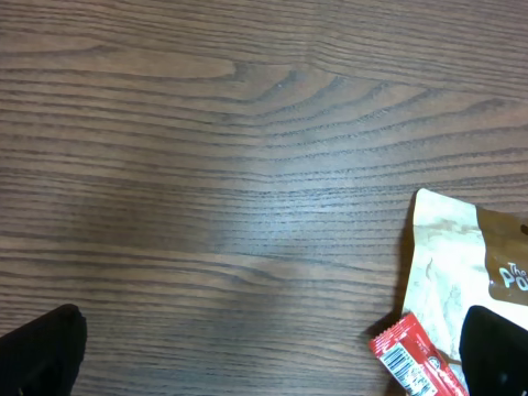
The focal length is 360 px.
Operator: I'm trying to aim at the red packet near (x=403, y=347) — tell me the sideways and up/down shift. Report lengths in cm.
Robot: To face the red packet near (x=403, y=347) head-on, the hand should translate 8.1 cm to the right and 10.0 cm down.
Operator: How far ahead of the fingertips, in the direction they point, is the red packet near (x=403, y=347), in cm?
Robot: Moving straight along its axis, the tool tip reaches the level of the red packet near (x=403, y=347) after 8.1 cm.
